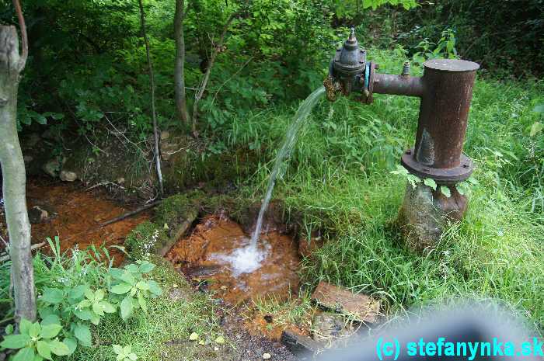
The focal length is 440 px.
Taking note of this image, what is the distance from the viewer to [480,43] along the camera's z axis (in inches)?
223

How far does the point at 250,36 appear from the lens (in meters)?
3.96

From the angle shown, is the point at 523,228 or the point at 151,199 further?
the point at 151,199

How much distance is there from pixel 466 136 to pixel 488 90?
46.0 inches

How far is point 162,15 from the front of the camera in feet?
15.2

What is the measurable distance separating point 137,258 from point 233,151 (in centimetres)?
132

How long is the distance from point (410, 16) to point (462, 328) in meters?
5.50

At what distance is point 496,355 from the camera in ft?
6.72

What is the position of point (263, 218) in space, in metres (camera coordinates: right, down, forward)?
(-0.06, 0.29, 3.29)

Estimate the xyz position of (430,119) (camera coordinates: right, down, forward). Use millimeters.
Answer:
(823, -314, 2262)

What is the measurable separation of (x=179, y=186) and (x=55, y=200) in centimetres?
97

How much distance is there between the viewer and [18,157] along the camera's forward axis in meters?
1.68

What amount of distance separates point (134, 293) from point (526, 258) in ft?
6.89

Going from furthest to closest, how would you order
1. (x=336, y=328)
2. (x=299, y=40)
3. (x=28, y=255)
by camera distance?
(x=299, y=40) > (x=336, y=328) > (x=28, y=255)

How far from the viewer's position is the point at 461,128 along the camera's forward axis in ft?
7.41

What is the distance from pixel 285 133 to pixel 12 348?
94.9 inches

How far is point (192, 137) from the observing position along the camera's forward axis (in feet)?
12.3

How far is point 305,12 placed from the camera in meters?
4.04

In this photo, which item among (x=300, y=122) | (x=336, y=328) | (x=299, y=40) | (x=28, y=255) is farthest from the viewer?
(x=299, y=40)

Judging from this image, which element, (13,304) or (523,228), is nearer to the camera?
(13,304)

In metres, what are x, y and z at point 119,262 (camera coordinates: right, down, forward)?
(-0.99, 0.53, 2.83)

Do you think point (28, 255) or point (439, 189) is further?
point (439, 189)

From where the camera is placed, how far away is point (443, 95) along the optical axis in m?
2.18
